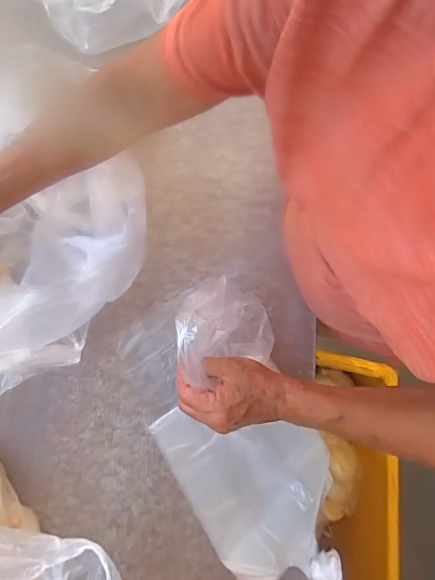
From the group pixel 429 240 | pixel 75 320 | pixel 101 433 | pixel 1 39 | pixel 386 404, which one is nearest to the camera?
pixel 429 240

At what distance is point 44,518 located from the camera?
1.439 ft

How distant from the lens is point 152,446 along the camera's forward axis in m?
0.472

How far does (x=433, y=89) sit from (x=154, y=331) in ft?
1.250

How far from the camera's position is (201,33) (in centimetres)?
21.9

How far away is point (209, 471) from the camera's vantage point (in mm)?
475

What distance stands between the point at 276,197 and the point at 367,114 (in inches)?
12.38

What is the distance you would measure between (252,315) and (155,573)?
291mm

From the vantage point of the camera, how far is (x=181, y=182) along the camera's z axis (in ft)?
1.657

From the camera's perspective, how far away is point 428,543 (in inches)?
78.54

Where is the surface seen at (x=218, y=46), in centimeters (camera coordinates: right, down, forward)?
(0.1, -16.6, 22.3)

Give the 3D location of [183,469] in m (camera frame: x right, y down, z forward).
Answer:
(-0.047, 0.193, 0.472)

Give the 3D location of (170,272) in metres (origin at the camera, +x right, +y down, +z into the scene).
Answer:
(-0.068, -0.029, 0.493)

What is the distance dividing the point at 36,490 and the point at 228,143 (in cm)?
49.8

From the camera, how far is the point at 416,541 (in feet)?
6.553

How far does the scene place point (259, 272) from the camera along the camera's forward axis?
20.41 inches

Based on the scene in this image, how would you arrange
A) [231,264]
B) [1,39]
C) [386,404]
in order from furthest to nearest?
[1,39], [231,264], [386,404]

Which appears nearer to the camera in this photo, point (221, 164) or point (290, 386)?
point (290, 386)

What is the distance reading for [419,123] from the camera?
20.3 centimetres

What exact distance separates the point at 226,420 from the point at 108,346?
0.549ft

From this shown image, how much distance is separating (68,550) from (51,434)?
155 millimetres

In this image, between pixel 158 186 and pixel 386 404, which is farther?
pixel 158 186

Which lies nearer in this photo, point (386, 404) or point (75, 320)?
point (75, 320)
